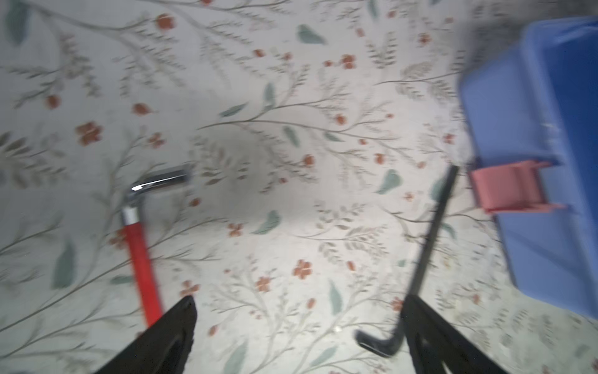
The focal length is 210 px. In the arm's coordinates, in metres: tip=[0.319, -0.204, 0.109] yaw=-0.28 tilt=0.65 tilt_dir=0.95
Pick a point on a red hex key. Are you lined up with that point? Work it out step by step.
Red hex key: pixel (142, 265)
Where the gripper would land, going straight down: (270, 265)
Offset right in the image: about -0.095 m
Offset up in the image: about 0.006 m
Image right, in the arm's axes = (cos(yaw), sin(yaw)) = (cos(-0.28), sin(-0.28)) = (0.961, -0.276)
Image up, in the arm's axes = (-sin(yaw), cos(yaw)) = (0.276, 0.961)
Move = offset right * image right + offset up * image up = -0.095 * (0.961, -0.276) + 0.006 * (0.276, 0.961) = (-0.090, 0.032) m
Goal = tip + move = (0.319, -0.204) + (-0.090, 0.032) = (0.229, -0.172) m
Length of the move = sqrt((-0.090)^2 + 0.032^2) = 0.096 m
Lined up (within 0.02 m)? 0.096 >= 0.02, so no
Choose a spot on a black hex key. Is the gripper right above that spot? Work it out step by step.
Black hex key: pixel (430, 246)
Where the gripper would land, going straight down: (270, 265)
Offset right in the image: about 0.168 m
Offset up in the image: about 0.010 m
Image right, in the arm's axes = (cos(yaw), sin(yaw)) = (cos(-0.28), sin(-0.28)) = (0.961, -0.276)
Image up, in the arm's axes = (-sin(yaw), cos(yaw)) = (0.276, 0.961)
Move = offset right * image right + offset up * image up = 0.168 * (0.961, -0.276) + 0.010 * (0.276, 0.961) = (0.164, -0.037) m
Goal = tip + move = (0.319, -0.204) + (0.164, -0.037) = (0.483, -0.241) m
Length of the move = sqrt(0.164^2 + (-0.037)^2) = 0.168 m
Lined up (within 0.02 m)? 0.168 >= 0.02, so no
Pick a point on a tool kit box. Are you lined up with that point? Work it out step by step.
Tool kit box: pixel (533, 129)
Where the gripper would land, going straight down: (270, 265)
Offset right in the image: about 0.230 m
Offset up in the image: about 0.113 m
Image right, in the arm's axes = (cos(yaw), sin(yaw)) = (cos(-0.28), sin(-0.28)) = (0.961, -0.276)
Image up, in the arm's axes = (-sin(yaw), cos(yaw)) = (0.276, 0.961)
Move = offset right * image right + offset up * image up = 0.230 * (0.961, -0.276) + 0.113 * (0.276, 0.961) = (0.252, 0.045) m
Goal = tip + move = (0.319, -0.204) + (0.252, 0.045) = (0.571, -0.159) m
Length of the move = sqrt(0.252^2 + 0.045^2) = 0.256 m
Lined up (within 0.02 m)? 0.256 >= 0.02, so no
